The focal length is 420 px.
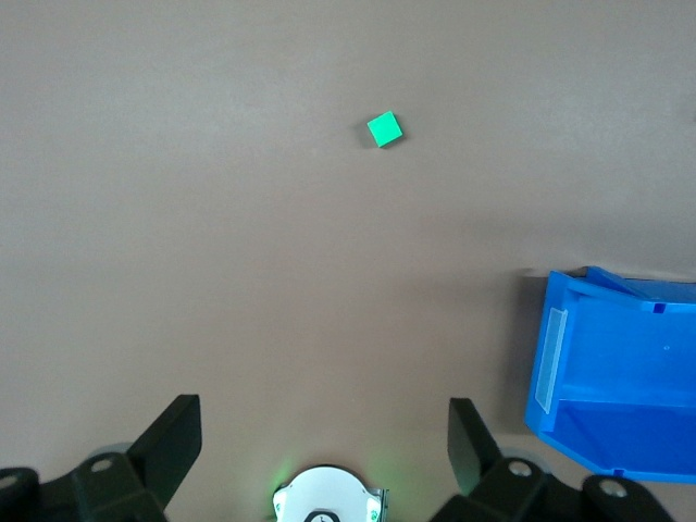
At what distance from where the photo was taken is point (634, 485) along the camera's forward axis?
0.314 ft

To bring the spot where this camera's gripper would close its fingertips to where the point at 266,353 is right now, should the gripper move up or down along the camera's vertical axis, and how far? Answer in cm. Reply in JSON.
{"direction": "down", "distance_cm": 7.5}

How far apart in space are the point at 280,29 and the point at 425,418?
0.598 metres

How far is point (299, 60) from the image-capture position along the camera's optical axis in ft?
1.789

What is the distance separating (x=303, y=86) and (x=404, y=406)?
1.618 ft

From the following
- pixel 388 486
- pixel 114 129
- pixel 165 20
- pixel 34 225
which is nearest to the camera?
pixel 165 20

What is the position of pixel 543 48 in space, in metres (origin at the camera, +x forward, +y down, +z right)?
(0.525, -0.273, 0.241)

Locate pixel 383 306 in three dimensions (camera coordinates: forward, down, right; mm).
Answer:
(624, 60, 47)

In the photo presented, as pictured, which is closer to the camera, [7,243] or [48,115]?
[48,115]

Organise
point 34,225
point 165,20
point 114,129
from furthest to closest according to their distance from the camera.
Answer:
point 34,225 → point 114,129 → point 165,20

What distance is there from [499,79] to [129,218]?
1.795 ft

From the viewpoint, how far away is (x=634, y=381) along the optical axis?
2.071 ft

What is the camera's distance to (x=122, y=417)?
0.703m

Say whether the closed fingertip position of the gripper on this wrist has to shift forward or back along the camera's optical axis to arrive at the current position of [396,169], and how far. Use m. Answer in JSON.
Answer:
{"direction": "forward", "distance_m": 0.409}

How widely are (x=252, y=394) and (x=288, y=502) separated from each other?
7.58 inches

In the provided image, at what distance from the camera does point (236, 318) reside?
2.111ft

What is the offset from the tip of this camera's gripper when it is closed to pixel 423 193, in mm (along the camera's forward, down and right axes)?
(415, -162, 110)

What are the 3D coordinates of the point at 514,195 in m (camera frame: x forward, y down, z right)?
(0.573, -0.096, 0.223)

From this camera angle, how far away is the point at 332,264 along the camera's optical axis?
0.613 meters

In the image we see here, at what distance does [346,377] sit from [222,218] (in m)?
0.306

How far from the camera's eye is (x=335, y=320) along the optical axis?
2.082ft

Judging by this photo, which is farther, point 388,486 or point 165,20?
point 388,486

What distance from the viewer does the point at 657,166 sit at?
0.552m

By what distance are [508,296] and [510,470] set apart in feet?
1.767

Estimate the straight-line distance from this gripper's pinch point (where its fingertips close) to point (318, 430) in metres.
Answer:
0.562

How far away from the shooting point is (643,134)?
0.543 meters

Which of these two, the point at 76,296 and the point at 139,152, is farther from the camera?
the point at 76,296
